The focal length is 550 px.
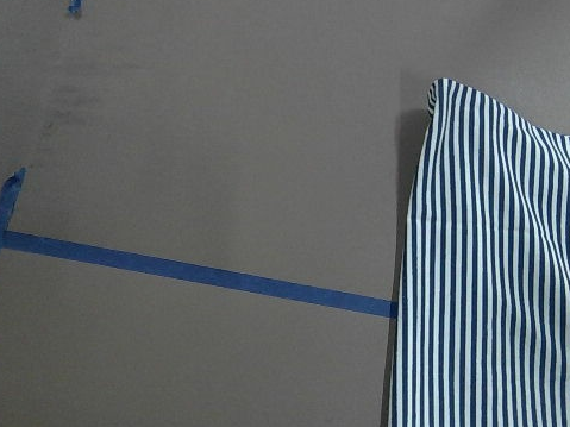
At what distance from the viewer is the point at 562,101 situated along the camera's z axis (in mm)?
376

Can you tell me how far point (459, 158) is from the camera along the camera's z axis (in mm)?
350

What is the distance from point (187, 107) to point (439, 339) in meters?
0.209

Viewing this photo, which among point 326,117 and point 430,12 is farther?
point 430,12

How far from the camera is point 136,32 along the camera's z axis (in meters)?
0.358

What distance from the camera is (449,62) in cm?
37.6

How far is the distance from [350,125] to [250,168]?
7.1cm

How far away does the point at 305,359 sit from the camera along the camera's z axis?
0.315 metres

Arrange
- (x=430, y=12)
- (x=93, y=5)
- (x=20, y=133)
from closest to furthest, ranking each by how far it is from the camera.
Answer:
(x=20, y=133), (x=93, y=5), (x=430, y=12)

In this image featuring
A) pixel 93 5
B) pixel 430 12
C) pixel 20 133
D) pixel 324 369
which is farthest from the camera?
pixel 430 12

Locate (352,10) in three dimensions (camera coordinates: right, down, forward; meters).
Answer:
(0.047, -0.140, 0.378)

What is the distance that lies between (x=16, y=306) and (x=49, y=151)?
91mm

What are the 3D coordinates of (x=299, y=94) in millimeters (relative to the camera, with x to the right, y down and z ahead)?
(9, -77, 358)

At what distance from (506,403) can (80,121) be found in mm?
302

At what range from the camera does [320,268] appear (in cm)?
33.0

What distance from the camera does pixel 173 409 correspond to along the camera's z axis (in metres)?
0.302

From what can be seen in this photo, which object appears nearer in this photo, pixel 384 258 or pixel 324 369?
pixel 324 369

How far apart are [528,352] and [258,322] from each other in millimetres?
162

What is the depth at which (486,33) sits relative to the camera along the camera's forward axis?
0.384 m

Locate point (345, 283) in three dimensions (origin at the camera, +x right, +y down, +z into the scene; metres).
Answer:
(0.036, 0.042, 0.329)

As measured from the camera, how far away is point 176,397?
0.304 meters

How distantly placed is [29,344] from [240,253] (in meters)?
0.124

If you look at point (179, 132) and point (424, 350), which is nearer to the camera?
point (424, 350)
